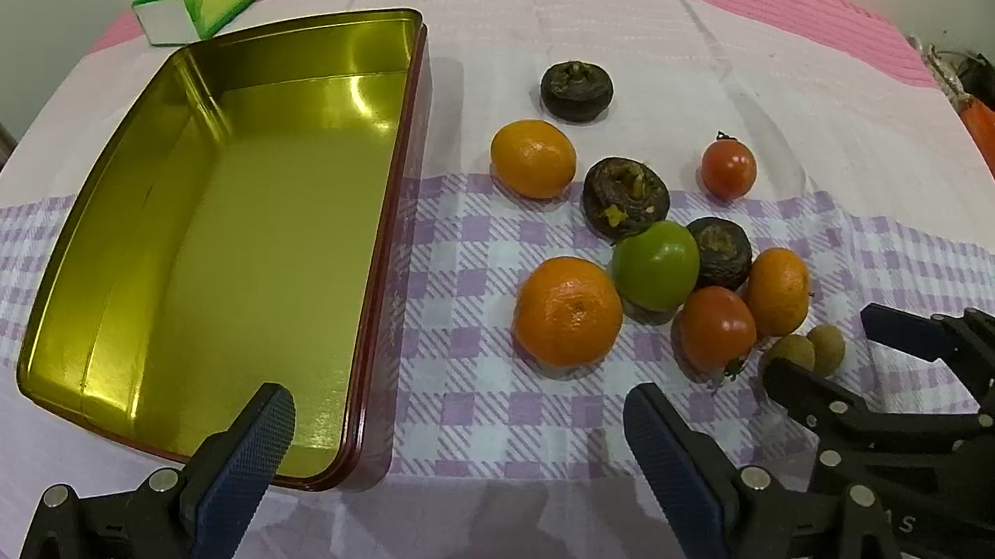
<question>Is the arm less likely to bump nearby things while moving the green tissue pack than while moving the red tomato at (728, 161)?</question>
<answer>no</answer>
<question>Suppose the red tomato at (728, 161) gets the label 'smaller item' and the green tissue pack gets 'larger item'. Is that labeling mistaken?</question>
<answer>no</answer>
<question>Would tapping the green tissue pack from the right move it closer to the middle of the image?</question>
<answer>no</answer>
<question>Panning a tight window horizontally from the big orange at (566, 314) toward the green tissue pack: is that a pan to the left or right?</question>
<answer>left</answer>
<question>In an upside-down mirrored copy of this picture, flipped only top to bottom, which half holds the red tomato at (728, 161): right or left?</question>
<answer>right</answer>
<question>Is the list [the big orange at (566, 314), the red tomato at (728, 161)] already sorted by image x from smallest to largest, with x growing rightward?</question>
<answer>yes</answer>
